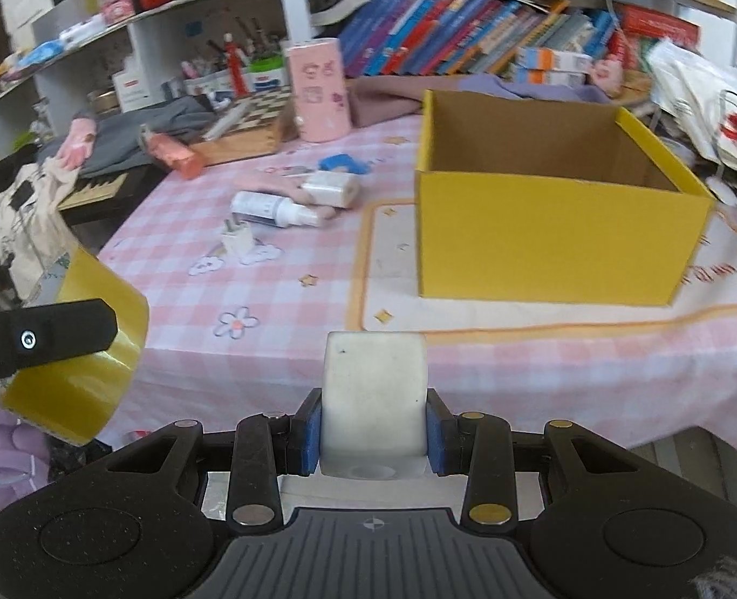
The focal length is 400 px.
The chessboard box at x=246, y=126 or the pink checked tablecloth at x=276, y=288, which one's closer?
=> pink checked tablecloth
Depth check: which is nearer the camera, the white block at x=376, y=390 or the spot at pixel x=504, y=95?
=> white block at x=376, y=390
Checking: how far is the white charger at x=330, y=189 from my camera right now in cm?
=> 42.3
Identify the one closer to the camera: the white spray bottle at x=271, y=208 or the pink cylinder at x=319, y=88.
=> white spray bottle
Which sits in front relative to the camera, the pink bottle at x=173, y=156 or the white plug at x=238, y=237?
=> white plug
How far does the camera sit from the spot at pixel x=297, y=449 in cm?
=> 9.2
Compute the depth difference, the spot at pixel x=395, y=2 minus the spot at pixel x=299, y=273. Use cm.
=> 25.9
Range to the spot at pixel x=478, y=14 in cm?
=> 63.1
